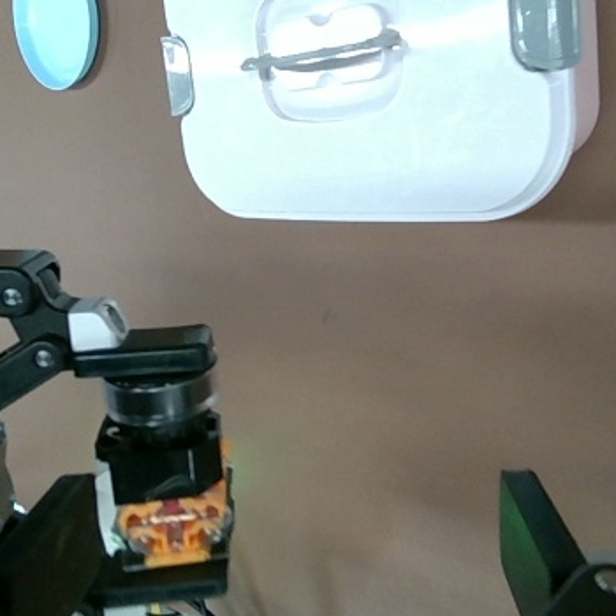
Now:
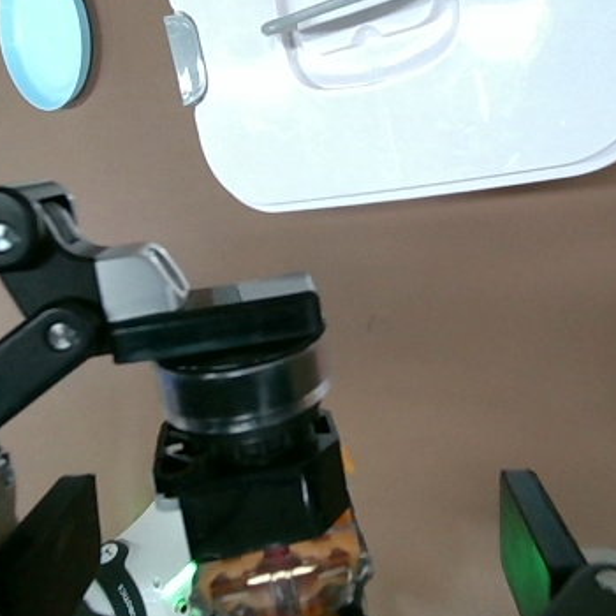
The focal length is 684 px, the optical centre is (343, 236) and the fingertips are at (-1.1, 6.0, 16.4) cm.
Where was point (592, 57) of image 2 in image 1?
[501, 128]
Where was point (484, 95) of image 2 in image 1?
[417, 146]
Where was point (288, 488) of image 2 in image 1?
[180, 463]
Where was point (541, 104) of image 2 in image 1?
[460, 160]
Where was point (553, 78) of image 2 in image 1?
[471, 140]
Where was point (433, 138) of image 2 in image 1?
[375, 174]
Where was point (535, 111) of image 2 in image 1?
[456, 165]
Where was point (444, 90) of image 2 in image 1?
[386, 136]
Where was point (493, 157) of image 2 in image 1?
[421, 197]
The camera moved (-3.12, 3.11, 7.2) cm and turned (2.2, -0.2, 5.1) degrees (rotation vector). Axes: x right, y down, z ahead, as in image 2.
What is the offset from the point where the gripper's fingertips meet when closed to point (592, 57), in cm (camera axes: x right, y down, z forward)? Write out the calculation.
In image 1: (501, 128)
Lens distortion: small
With the camera's turn undone = (501, 128) rotated by (-2.2, 0.2, -5.1) degrees = (494, 141)
Disparity in x = 494 - 592 = -98 px
Pixels from centre = 494 - 343 = 151 px
Depth = (focal length * move right - pixels from centre * move ahead) / disparity = (684 * (-3.12) - 151 * 7.2) / (-98) = (-2134.08 - 1087.2) / (-98) = -3221.28 / (-98) = 32.9 cm
Right of the camera = (x - centre x) * depth / focal length = (592 - 343) * 32.9 / 684 = 12.0 cm
Down from the camera = (y - centre y) * depth / focal length = (57 - 236) * 32.9 / 684 = -8.6 cm
From the fingertips = (right, down, depth) - fingertips = (12.0, -8.6, 32.9) - (-1.1, 6.0, 16.4) = (13.1, -14.6, 16.5) cm
Between the fingers? no
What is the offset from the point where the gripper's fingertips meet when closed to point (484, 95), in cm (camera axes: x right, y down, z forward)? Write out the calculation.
In image 1: (417, 146)
Lens distortion: small
With the camera's turn undone = (417, 146) rotated by (-2.2, 0.2, -5.1) degrees = (412, 166)
Disparity in x = 412 - 484 = -72 px
Pixels from centre = 412 - 343 = 69 px
Depth = (focal length * move right - pixels from centre * move ahead) / disparity = (684 * (-3.12) - 69 * 7.2) / (-72) = (-2134.08 - 496.8) / (-72) = -2630.88 / (-72) = 36.5 cm
Right of the camera = (x - centre x) * depth / focal length = (484 - 343) * 36.5 / 684 = 7.5 cm
Down from the camera = (y - centre y) * depth / focal length = (95 - 236) * 36.5 / 684 = -7.5 cm
From the fingertips = (right, down, depth) - fingertips = (7.5, -7.5, 36.5) - (-1.1, 6.0, 16.4) = (8.6, -13.5, 20.1) cm
Between the fingers? no
